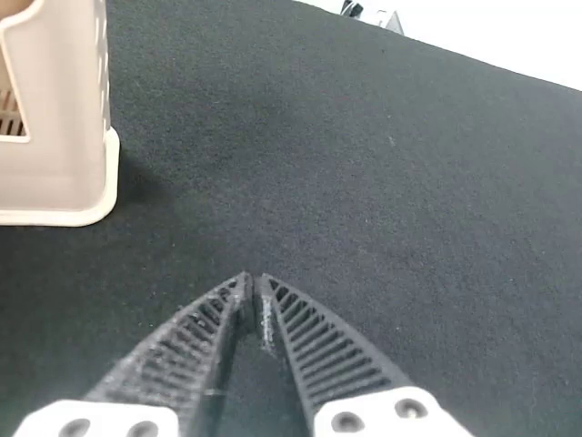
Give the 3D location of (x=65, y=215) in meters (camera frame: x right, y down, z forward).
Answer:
(-0.102, 0.001, 0.193)

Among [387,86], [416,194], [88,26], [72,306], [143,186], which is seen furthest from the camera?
[387,86]

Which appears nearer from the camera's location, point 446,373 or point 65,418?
point 65,418

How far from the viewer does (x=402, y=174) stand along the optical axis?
0.280 meters

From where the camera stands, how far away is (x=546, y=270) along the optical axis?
268 millimetres

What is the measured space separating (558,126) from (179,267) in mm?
365

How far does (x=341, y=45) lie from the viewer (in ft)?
1.156

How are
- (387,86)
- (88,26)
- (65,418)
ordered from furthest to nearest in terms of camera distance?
(387,86) > (88,26) > (65,418)

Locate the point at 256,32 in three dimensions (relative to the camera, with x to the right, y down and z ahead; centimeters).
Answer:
(-2.3, -14.3, 32.9)

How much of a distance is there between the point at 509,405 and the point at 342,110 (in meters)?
0.207

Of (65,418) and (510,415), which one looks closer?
(65,418)

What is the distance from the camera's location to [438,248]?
0.828 feet

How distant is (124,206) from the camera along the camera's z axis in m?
0.211

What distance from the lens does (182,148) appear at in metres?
0.241

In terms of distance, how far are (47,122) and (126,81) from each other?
4.91 inches

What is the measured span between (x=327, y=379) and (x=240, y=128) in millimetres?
200

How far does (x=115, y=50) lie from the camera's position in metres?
0.272

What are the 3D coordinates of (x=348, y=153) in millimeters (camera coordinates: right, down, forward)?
(42, -40, 277)

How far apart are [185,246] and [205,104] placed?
104 millimetres

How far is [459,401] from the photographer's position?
7.97 inches

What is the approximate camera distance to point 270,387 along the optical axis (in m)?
0.183

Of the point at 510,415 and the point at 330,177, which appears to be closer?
the point at 510,415

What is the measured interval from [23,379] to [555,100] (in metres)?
0.468
